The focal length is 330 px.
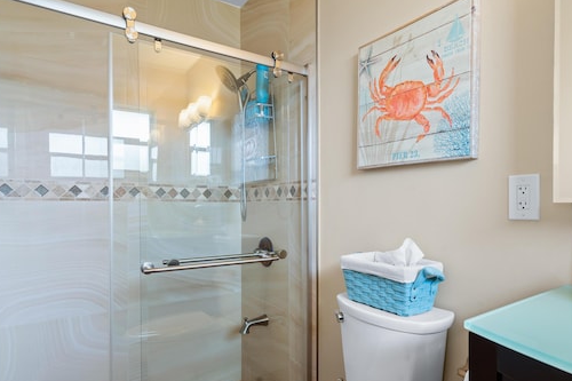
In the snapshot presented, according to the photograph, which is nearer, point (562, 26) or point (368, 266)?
point (562, 26)

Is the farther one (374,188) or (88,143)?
(88,143)

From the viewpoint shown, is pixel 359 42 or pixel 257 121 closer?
pixel 359 42

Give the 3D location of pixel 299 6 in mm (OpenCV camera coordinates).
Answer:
(79, -989, 1812)

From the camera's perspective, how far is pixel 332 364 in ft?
4.99

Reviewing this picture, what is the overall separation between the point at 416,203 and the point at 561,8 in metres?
0.64

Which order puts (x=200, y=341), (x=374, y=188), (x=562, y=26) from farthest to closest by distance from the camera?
1. (x=200, y=341)
2. (x=374, y=188)
3. (x=562, y=26)

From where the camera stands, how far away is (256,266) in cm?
182

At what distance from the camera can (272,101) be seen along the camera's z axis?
1.80 m

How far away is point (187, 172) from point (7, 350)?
3.92ft

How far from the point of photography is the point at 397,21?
48.1 inches

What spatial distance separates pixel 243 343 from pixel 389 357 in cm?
111

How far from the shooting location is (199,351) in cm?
170

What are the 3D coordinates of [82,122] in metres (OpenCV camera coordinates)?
(-1.07, -0.35, 1.86)

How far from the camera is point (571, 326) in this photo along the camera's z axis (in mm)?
541

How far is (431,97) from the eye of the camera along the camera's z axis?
1.06 meters

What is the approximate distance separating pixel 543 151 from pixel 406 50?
1.88 ft

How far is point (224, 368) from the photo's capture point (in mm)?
1790

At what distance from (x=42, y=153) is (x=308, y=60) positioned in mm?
1428

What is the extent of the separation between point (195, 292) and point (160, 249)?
11.4 inches

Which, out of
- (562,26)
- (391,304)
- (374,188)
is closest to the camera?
(562,26)

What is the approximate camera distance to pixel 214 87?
5.47 ft

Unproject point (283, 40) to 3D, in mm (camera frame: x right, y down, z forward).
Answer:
(-8, -867, 1953)
